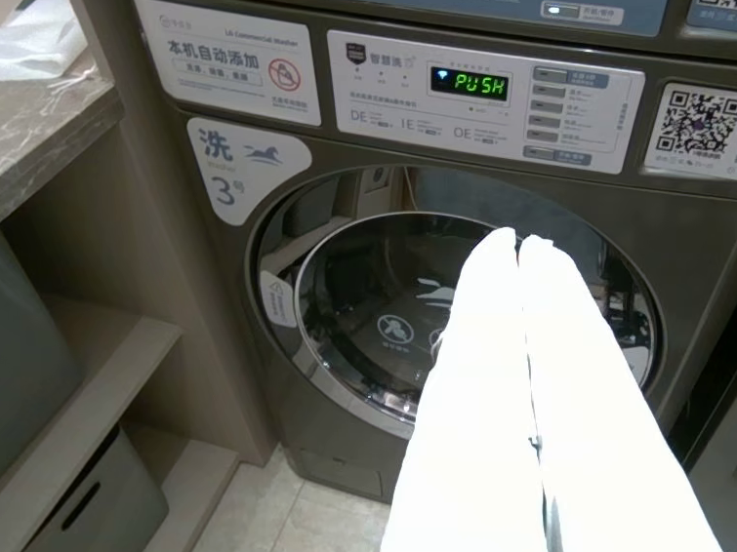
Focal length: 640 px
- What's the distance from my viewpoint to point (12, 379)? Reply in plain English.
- The distance between the lens and point (12, 379) is 87.9 cm.
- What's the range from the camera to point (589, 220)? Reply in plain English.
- Point (589, 220) appears at a camera distance of 63.3 cm.
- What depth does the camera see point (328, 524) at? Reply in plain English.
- From the lens, point (328, 524) is about 124.6 cm away.
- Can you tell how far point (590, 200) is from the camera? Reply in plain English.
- Along the camera's viewing axis, point (590, 200) is 61.3 cm out.
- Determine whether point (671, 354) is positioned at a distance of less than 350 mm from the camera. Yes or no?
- no
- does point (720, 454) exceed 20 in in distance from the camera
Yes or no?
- yes
